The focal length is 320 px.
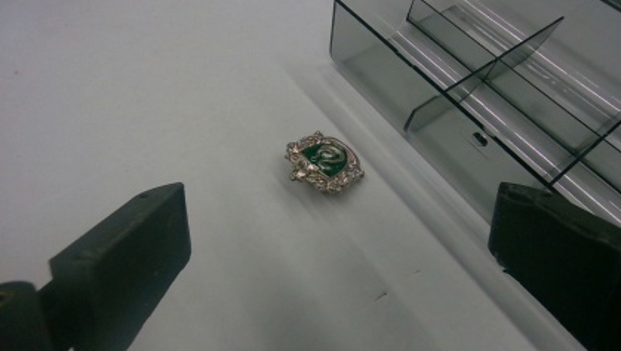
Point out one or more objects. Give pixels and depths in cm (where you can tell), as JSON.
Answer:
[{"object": "clear plastic box", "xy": [472, 94]}, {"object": "small silver badge", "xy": [323, 163], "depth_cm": 14.8}]

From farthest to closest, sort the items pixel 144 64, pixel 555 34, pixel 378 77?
pixel 555 34, pixel 144 64, pixel 378 77

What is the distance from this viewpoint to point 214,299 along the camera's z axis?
12.9 cm

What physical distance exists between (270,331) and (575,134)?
184 mm

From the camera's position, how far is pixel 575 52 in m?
0.200

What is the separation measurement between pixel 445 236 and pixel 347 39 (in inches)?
4.08

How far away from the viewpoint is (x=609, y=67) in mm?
196

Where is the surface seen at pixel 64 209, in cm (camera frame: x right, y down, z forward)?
(-11.0, 1.5, 14.3)

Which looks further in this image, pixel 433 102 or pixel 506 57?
pixel 506 57

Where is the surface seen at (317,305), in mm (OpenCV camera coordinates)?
(3, 52, 130)

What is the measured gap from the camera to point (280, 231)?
0.143 m

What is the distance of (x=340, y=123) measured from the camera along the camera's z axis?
0.171 m

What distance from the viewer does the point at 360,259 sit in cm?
13.9

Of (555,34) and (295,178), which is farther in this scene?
(555,34)

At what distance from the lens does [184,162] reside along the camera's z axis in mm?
157

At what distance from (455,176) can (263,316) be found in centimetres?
10.6

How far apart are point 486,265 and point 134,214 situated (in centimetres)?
13.9

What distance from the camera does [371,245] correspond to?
0.142 meters
